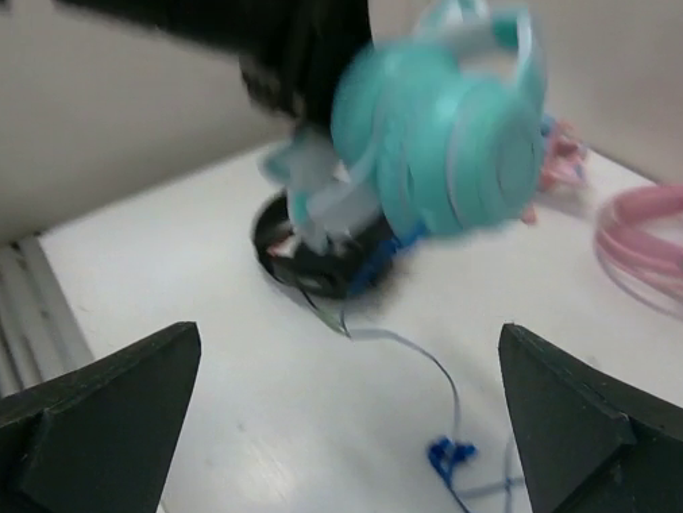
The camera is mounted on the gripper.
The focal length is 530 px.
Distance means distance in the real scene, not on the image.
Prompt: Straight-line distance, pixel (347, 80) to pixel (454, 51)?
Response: They're about 0.064m apart.

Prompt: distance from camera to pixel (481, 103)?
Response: Around 0.239m.

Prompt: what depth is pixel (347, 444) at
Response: That's 0.454m.

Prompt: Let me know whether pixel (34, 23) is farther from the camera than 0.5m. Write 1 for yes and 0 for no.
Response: 1

